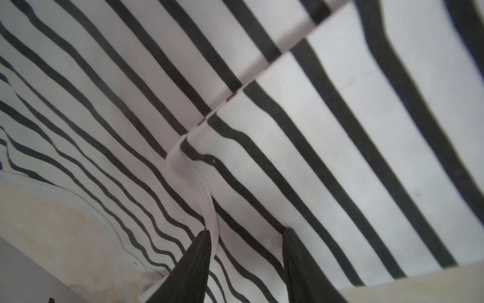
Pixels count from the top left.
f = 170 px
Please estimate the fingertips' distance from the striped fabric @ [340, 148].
0.069 meters
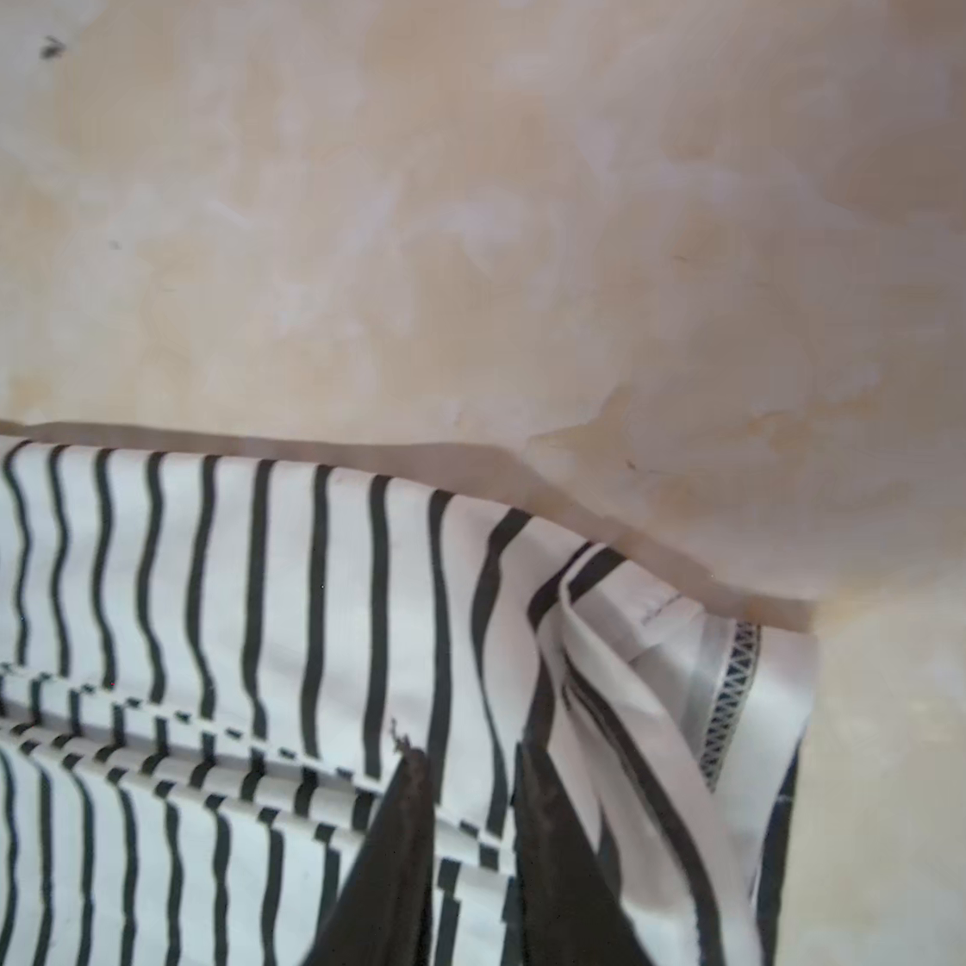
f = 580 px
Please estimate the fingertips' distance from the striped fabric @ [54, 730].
0.189 meters
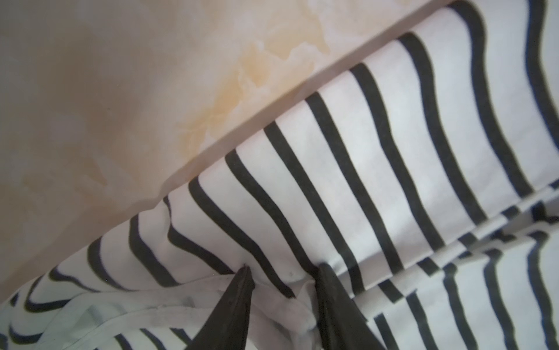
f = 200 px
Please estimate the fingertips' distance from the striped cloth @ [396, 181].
0.068 meters
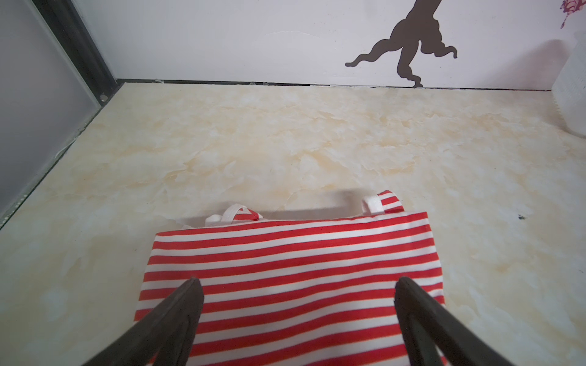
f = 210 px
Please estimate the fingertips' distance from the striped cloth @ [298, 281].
0.061 meters
